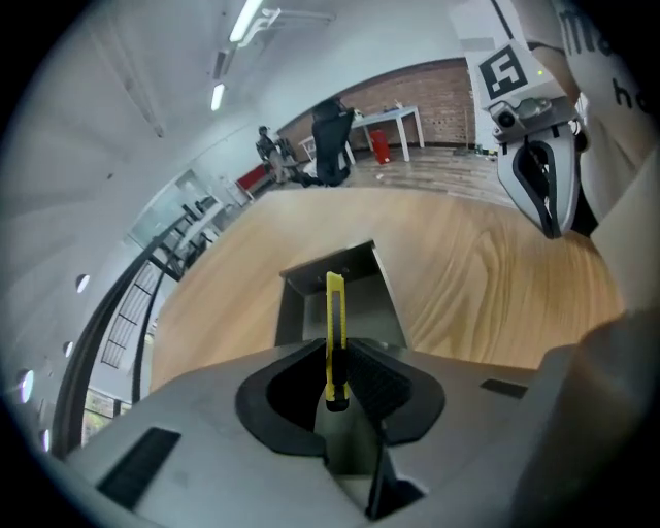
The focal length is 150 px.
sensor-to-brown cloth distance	no brown cloth in view
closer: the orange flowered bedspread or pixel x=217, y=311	can't see any orange flowered bedspread
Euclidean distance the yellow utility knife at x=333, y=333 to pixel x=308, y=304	94 mm
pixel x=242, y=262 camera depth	364 mm
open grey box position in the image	x=369, y=306
